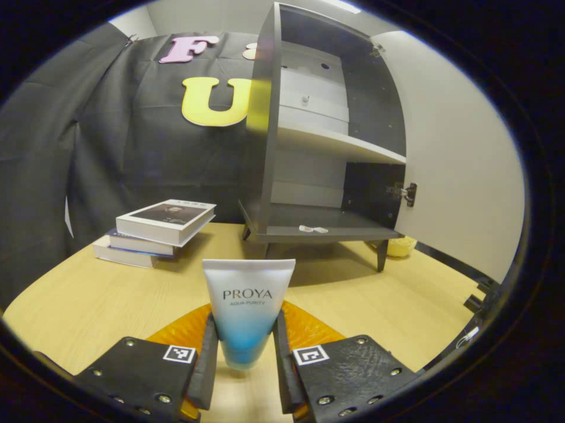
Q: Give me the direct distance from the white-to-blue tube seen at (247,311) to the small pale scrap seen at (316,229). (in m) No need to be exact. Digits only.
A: 0.25
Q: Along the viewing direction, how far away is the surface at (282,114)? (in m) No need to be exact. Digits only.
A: 0.49
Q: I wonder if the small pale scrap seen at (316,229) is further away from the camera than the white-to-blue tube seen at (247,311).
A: Yes
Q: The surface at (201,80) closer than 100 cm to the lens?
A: Yes
